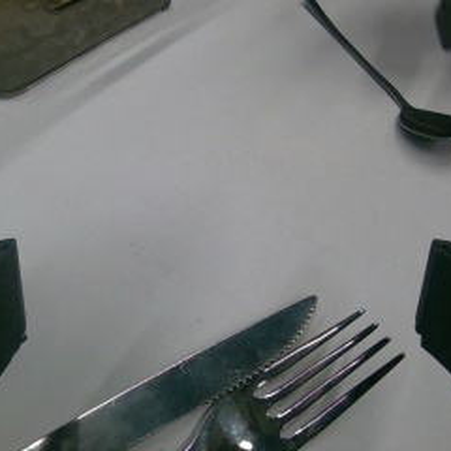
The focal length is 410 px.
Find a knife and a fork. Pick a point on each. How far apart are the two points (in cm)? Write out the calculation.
Knife: pixel (205, 374), depth ~ 12.7 cm
Fork: pixel (245, 425), depth ~ 12.0 cm
Gap in the image plane ~ 1.7 cm
Depth gap = 12.7 - 12.0 = 0.7 cm
Straight-line distance = sqrt(gap in the image plane**2 + depth gap**2) = sqrt(1.7**2 + 0.7**2) = 1.8 cm
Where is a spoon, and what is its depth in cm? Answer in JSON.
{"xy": [429, 124], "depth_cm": 20.8}
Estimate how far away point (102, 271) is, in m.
0.149
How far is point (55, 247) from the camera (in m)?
0.154
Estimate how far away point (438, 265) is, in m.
0.080
